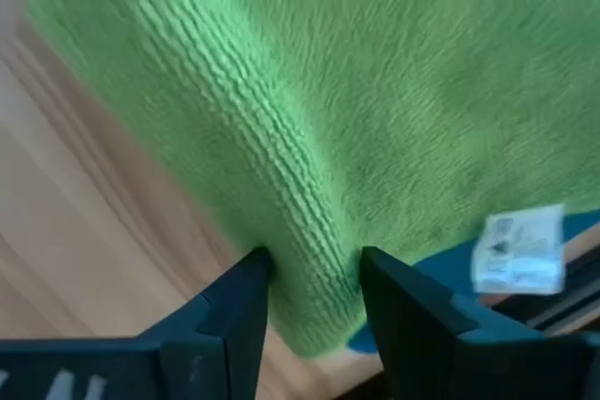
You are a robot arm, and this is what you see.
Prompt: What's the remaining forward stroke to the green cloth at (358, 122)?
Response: Approximately 7.5 centimeters.

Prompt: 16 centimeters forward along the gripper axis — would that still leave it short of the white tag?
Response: nope

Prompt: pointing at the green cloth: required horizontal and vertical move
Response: Slide 2.6 centimeters to the right and 3.1 centimeters up.

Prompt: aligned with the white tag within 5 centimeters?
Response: nope

